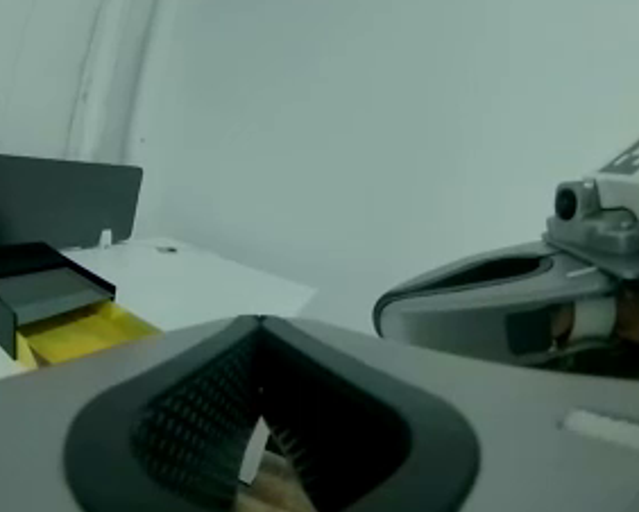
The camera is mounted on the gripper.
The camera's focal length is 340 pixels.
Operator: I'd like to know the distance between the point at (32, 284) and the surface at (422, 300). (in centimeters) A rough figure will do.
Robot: 63 centimetres
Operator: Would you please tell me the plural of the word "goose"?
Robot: Geese
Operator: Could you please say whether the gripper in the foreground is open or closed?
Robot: The tips of the gripper appear to be together, so it looks closed.
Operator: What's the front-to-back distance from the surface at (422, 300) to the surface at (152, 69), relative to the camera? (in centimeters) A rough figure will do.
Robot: 73 centimetres
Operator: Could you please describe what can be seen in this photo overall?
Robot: The view looks past a grey gripper with dark, textured inner pads towards a plain pale wall. On the left there is a white surface with a dark upright panel and a black and yellow object, and on the right another grey mechanical part comes into view.
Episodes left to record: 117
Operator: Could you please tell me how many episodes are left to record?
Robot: There are 117 episodes left to record.
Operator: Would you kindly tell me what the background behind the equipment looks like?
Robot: It is mostly a plain, pale wall with a slightly greenish tint.
